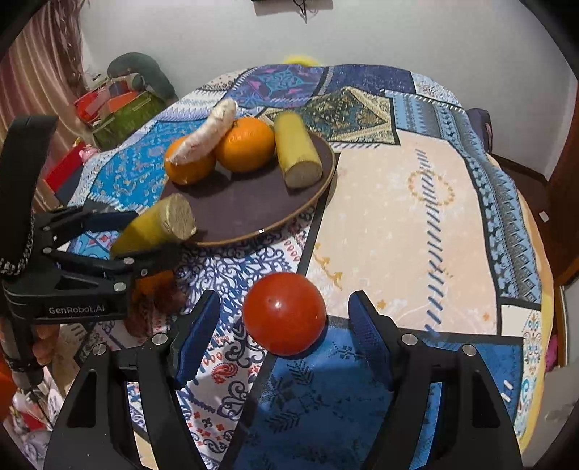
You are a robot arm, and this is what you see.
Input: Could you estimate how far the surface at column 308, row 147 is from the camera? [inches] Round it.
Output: Around 7in
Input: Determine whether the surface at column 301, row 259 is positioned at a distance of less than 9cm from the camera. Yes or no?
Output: No
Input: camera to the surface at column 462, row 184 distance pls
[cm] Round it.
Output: Around 18cm
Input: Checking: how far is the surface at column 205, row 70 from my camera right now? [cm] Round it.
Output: Around 106cm
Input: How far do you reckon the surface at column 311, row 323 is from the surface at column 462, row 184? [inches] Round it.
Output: Around 9in
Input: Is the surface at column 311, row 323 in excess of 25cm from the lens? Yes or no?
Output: No
